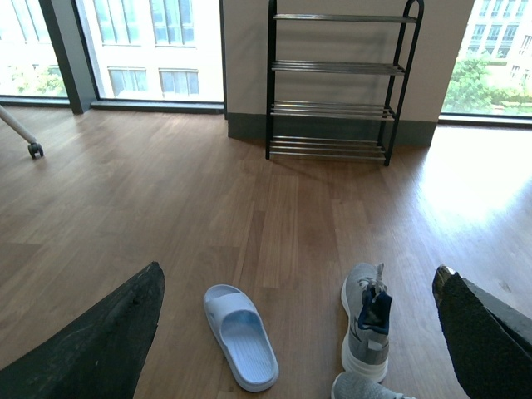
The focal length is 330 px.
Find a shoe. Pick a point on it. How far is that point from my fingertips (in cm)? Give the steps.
Where the fingertips would meet: pixel (294, 274), depth ≈ 10.2 cm
Shoe: pixel (366, 302), depth ≈ 57.0 cm
Ahead = object depth - fingertip depth = 57.0 - 10.2 = 46.8 cm
Right of the fingertips ≈ 16.6 cm
Down from the fingertips ≈ 14.9 cm
Total distance = sqrt(ahead^2 + right^2 + down^2) = sqrt(46.8^2 + 16.6^2 + 14.9^2) = 51.8 cm
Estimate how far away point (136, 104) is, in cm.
192.8
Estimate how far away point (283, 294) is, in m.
0.74
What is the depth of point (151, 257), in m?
0.84
